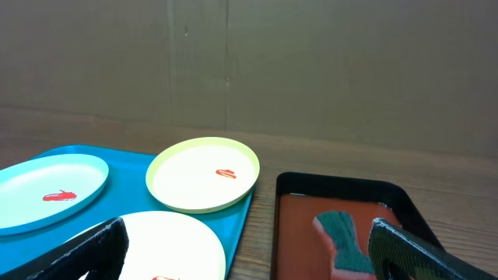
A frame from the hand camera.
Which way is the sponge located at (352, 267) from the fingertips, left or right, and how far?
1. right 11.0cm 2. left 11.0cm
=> 1. right 11.0cm
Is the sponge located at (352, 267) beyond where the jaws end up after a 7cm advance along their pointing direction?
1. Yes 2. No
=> 1. Yes
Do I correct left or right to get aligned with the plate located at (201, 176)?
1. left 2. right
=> 1. left
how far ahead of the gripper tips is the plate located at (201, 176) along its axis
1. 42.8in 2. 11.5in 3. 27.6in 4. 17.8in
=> 2. 11.5in
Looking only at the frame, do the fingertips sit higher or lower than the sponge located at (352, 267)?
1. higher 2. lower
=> 1. higher
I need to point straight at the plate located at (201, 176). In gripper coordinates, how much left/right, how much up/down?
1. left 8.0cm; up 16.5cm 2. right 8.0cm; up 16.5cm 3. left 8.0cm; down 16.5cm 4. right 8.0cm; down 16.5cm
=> 3. left 8.0cm; down 16.5cm
